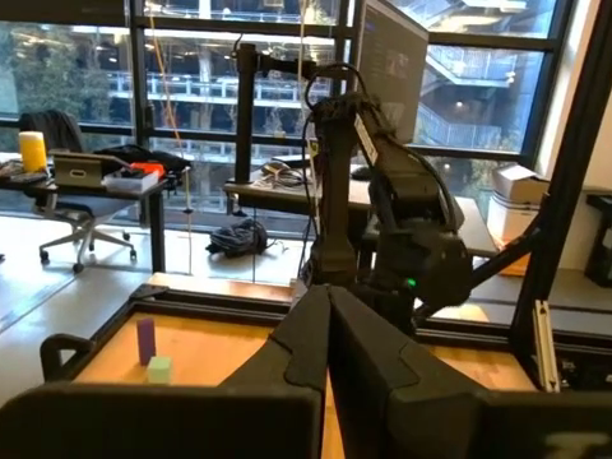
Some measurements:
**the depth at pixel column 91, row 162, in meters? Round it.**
Roughly 1.90 meters.

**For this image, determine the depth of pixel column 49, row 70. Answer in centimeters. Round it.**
It's roughly 336 centimeters from the lens.

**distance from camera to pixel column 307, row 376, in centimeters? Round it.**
Roughly 6 centimeters.

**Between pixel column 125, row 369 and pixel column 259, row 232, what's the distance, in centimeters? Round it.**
Close to 256 centimeters.

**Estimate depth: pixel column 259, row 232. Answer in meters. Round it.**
Somewhere near 3.18 meters.

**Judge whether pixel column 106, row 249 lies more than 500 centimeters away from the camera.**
no

